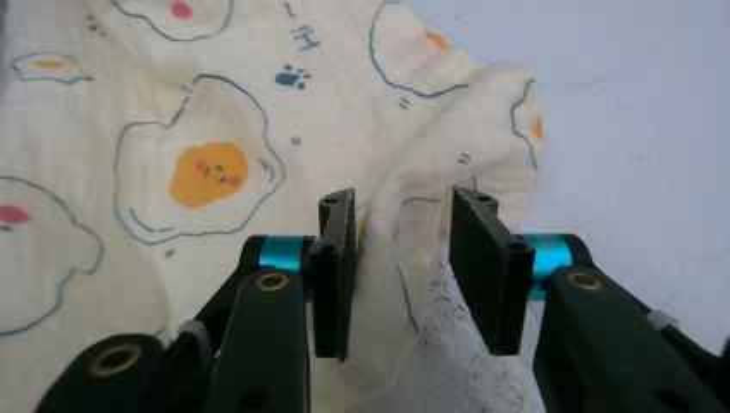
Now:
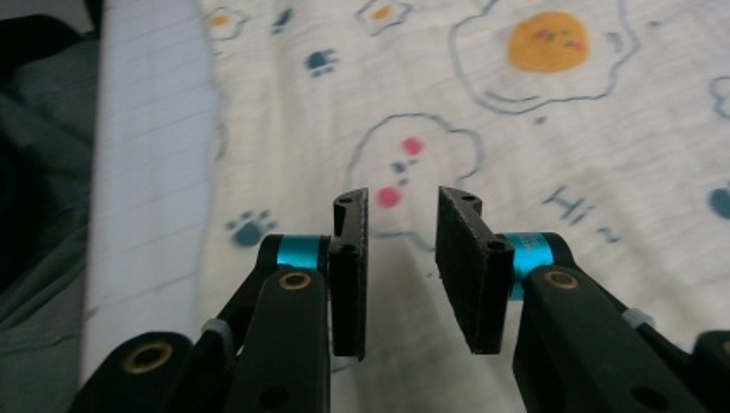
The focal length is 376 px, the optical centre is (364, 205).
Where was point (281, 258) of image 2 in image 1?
on the gripper
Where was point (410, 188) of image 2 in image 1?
hidden
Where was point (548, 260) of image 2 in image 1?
on the gripper
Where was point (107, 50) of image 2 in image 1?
out of view
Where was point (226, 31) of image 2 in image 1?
out of view
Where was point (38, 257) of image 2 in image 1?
out of view
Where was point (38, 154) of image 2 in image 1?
out of view
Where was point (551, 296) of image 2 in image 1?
on the gripper
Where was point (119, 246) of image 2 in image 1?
out of view
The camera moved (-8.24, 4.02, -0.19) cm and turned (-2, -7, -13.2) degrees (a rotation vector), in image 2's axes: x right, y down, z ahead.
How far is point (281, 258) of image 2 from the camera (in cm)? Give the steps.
Match in image 1: it moves with the camera, so can't triangulate
Depth ≈ 7.9 cm
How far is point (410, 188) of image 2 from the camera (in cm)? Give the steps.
Match in image 1: hidden, so can't triangulate
Depth ≈ 13.7 cm
